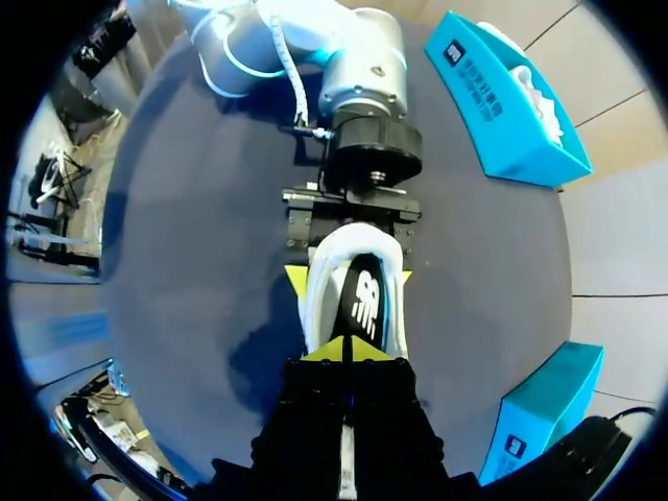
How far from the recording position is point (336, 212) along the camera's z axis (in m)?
0.220

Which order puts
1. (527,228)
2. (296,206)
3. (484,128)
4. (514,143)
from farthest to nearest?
(527,228)
(484,128)
(514,143)
(296,206)

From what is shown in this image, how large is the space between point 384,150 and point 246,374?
261 millimetres

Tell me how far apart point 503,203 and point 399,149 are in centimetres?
29.7

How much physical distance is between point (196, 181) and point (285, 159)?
120 millimetres

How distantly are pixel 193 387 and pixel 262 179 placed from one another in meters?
0.281

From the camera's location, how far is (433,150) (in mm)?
283

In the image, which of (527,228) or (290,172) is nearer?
(290,172)

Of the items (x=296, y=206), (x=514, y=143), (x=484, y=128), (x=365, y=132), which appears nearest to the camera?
(x=365, y=132)

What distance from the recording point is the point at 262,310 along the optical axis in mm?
221

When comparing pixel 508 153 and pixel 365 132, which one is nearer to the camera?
pixel 365 132

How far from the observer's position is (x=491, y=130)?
25.6 cm

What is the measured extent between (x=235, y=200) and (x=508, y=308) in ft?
1.408

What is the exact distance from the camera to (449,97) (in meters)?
0.309

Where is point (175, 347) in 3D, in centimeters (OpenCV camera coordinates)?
(-21.6, 11.3, 19.3)

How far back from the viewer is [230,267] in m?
0.218

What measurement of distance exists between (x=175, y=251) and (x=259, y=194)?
12.7 cm

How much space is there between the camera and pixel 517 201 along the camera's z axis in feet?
1.027

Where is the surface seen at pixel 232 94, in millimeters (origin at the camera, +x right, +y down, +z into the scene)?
(-151, -210, 196)

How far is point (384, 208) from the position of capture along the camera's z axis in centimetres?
19.7

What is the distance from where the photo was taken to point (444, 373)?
0.255 metres

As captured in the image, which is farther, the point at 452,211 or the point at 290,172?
the point at 452,211

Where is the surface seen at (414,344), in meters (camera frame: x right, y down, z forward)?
(0.082, 0.110, 0.250)
